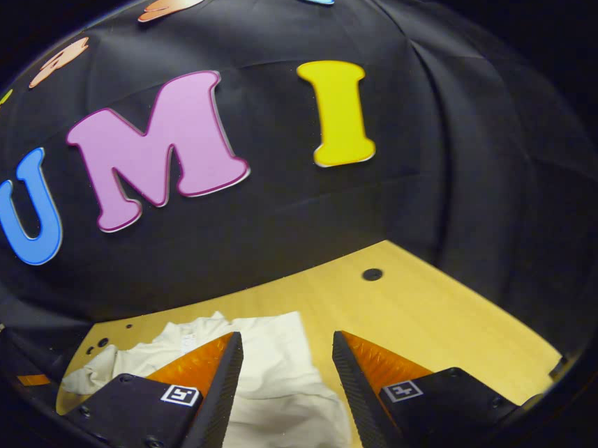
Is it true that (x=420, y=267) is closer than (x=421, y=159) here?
Yes

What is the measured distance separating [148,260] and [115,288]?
167 mm

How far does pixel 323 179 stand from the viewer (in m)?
0.51

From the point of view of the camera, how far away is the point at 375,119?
0.48 m

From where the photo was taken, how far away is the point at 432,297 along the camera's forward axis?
0.37m

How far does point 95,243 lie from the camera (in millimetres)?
354

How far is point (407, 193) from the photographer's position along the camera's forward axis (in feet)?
2.03

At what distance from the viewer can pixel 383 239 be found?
2.197ft

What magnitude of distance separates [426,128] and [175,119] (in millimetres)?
640

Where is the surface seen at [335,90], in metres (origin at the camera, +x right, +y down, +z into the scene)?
(0.091, -0.346, 0.423)

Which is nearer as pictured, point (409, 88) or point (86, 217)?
point (86, 217)

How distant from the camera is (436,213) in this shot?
1.934 ft

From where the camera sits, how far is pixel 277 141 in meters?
0.43

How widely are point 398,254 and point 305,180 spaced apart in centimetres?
33.6

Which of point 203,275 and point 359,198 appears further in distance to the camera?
point 359,198

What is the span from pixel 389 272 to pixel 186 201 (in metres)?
0.49

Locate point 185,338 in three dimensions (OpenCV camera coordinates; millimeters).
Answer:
(-250, 292, 395)
